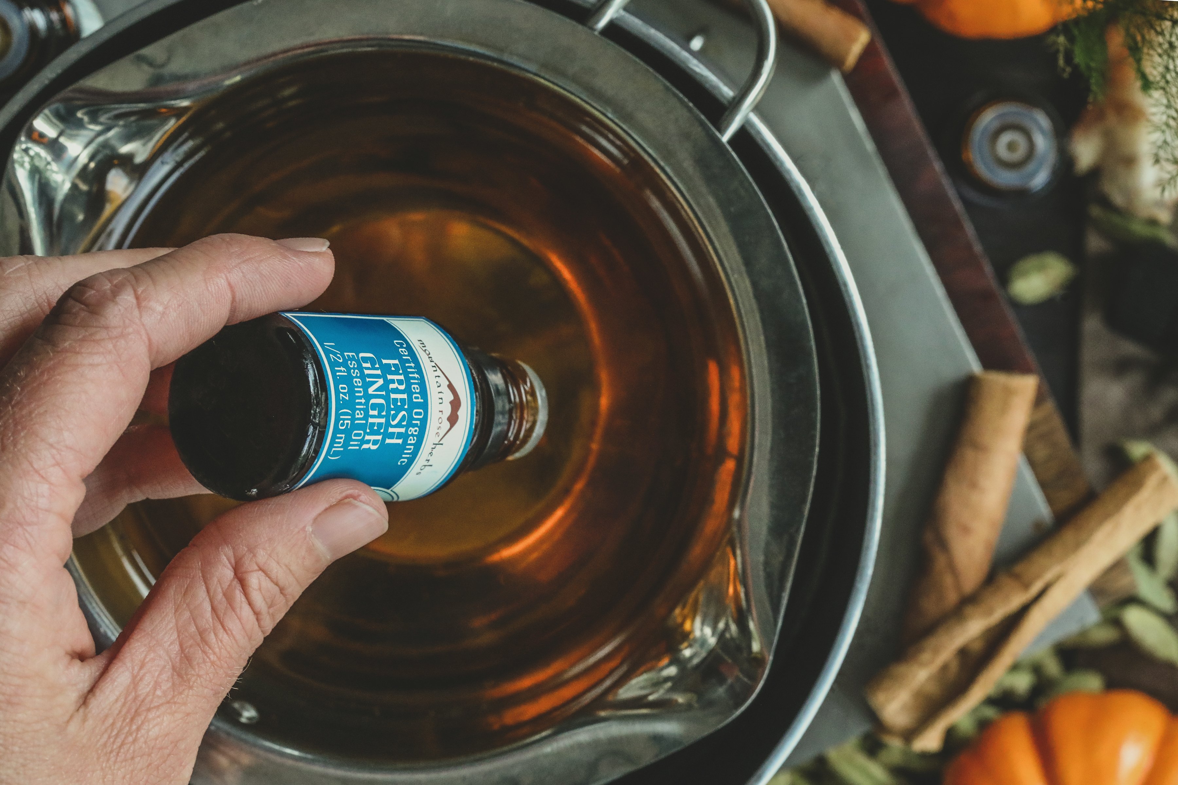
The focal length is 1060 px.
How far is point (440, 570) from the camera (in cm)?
23.1
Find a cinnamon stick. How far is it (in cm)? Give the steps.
Location: (971, 498)
Edges: (909, 641), (1013, 373)
Span in the image = √((1013 - 909)² + (641 - 373)²) = 287 px
True span ≈ 6.5 cm
Depth = focal length · true span / span in the image = 1060 · 6.5 / 287 = 24.0 cm
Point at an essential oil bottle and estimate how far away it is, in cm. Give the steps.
Location: (345, 407)
Edges: (169, 407), (547, 404)
Span in the image = √((547 - 169)² + (407 - 404)²) = 378 px
True span ≈ 5.5 cm
Depth = focal length · true span / span in the image = 1060 · 5.5 / 378 = 15.4 cm
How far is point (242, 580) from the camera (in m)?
0.166
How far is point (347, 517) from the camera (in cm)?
16.7
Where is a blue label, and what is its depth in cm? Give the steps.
Location: (390, 401)
Edges: (355, 314), (425, 493)
Span in the image = √((425 - 355)² + (493 - 314)²) = 192 px
True span ≈ 3.0 cm
Depth = focal length · true span / span in the image = 1060 · 3.0 / 192 = 16.6 cm
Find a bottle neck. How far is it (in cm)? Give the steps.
Location: (504, 409)
Edges: (503, 459), (504, 360)
Span in the image = √((504 - 503)² + (459 - 360)²) = 99 px
True span ≈ 2.0 cm
Depth = focal length · true span / span in the image = 1060 · 2.0 / 99 = 21.4 cm
